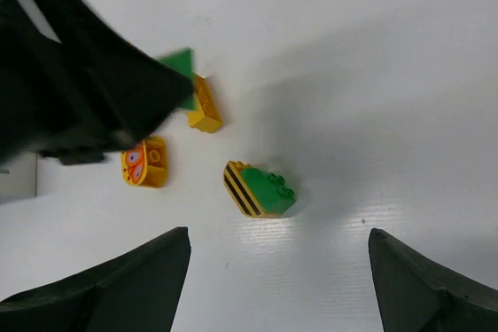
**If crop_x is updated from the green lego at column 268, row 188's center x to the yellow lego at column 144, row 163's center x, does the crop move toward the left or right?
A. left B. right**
A

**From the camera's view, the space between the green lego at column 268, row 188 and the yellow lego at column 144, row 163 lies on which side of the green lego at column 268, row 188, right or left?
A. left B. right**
A

